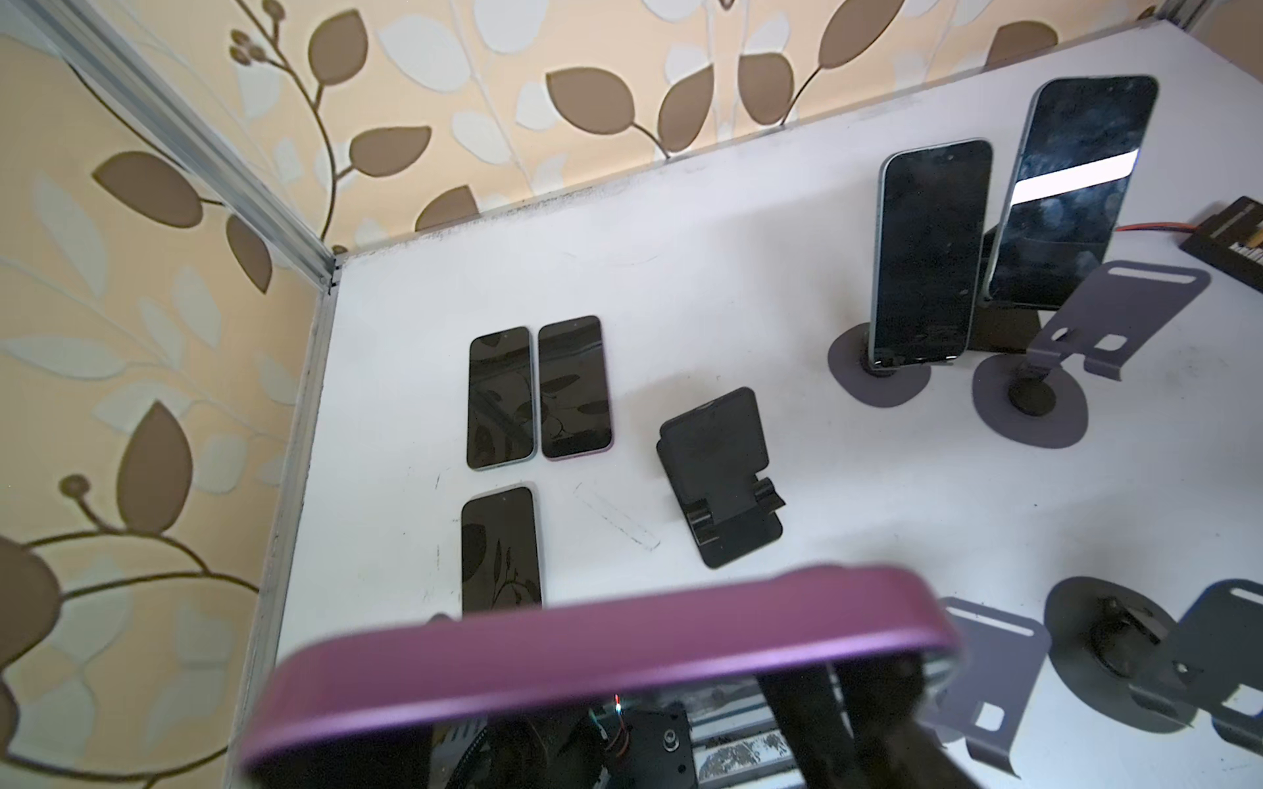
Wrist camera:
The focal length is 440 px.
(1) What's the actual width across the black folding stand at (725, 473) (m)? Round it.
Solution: 0.07 meters
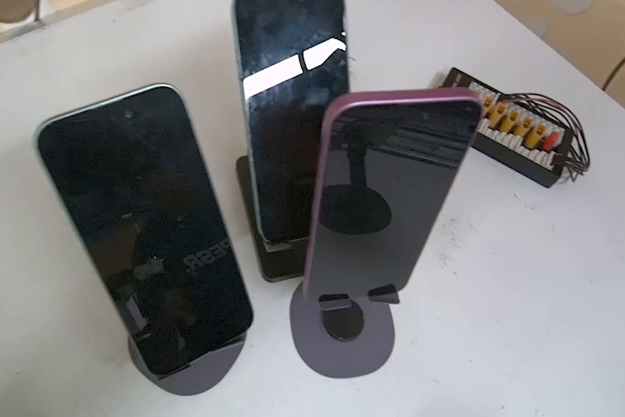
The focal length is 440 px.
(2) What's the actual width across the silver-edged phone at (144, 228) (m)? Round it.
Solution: 0.07 meters
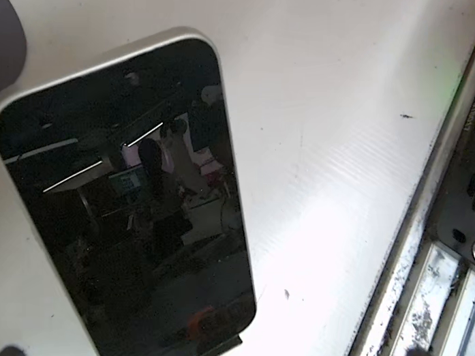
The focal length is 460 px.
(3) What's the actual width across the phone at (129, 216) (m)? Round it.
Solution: 0.07 meters
